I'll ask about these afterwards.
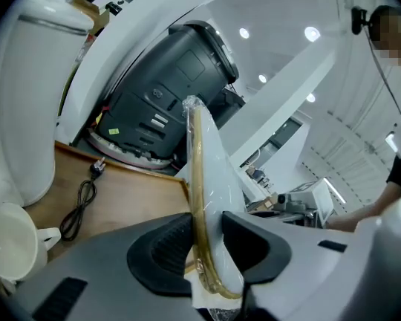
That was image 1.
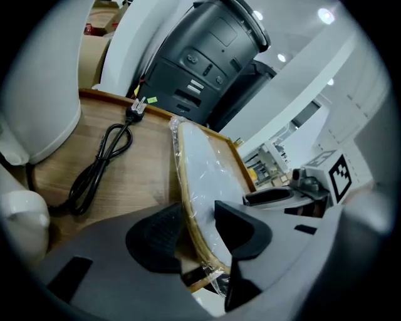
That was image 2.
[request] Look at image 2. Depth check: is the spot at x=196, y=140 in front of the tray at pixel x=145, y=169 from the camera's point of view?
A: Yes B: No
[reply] B: No
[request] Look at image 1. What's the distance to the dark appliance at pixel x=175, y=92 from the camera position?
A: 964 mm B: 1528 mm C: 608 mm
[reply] C: 608 mm
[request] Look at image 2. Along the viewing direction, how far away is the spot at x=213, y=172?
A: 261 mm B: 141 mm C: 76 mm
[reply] B: 141 mm
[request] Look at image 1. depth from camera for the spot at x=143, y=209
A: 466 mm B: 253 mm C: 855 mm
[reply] B: 253 mm
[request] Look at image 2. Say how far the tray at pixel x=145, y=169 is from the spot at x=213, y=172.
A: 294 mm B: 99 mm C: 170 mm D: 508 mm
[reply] B: 99 mm
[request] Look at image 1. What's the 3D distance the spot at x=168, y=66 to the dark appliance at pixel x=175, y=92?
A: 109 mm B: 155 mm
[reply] B: 155 mm
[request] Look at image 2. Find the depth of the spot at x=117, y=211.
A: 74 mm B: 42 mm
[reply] A: 74 mm
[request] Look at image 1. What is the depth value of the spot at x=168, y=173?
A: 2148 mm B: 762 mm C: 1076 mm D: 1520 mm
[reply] C: 1076 mm
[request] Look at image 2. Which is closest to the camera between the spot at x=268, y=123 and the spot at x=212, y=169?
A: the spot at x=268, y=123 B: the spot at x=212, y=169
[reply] B: the spot at x=212, y=169
